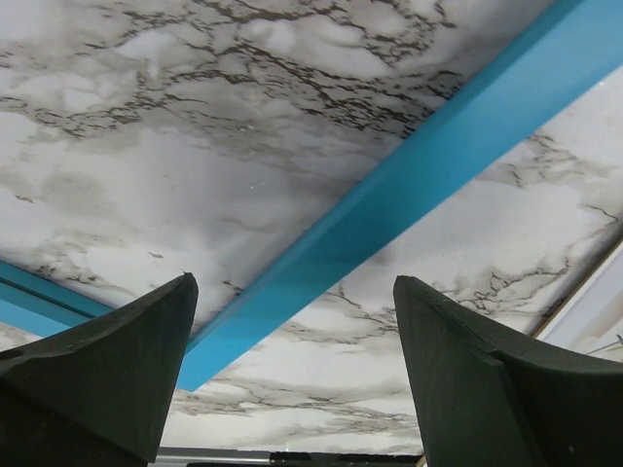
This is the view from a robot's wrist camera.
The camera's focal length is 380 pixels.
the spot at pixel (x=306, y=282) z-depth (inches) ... 6
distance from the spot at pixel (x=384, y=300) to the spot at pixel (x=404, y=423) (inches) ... 6
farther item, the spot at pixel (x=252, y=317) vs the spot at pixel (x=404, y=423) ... spot at pixel (x=404, y=423)
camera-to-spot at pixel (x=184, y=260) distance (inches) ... 7
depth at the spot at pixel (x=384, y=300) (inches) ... 7
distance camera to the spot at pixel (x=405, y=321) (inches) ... 5
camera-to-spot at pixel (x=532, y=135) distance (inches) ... 5
